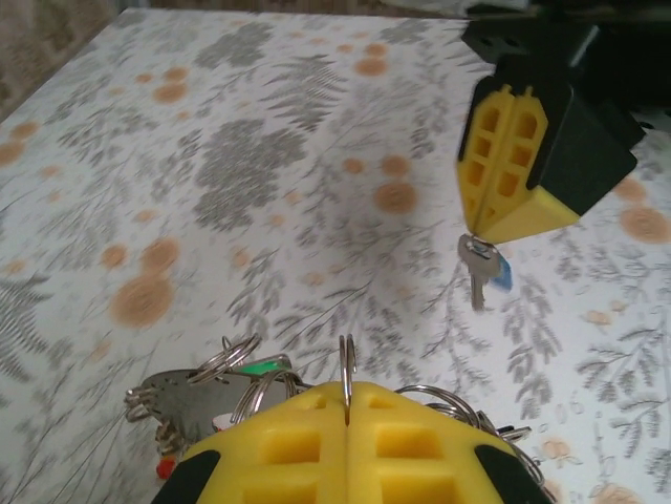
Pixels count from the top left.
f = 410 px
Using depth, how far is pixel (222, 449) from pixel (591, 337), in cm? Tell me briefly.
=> From pixel (222, 449) to pixel (591, 337) it is 28.2 centimetres.
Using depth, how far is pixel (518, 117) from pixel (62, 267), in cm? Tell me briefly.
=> From pixel (518, 117) to pixel (62, 267) it is 34.7 centimetres.
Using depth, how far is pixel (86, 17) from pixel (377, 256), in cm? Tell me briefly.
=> From pixel (86, 17) to pixel (377, 256) it is 61.0 centimetres.
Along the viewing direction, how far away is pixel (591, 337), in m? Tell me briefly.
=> The estimated depth of pixel (591, 337) from the camera is 0.272 metres.
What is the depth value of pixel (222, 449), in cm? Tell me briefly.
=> From where the picture was taken, pixel (222, 449) is about 6.4 centimetres away.
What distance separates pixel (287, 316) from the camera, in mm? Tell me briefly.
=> Seen from the camera, pixel (287, 316) lies at a depth of 292 millimetres.
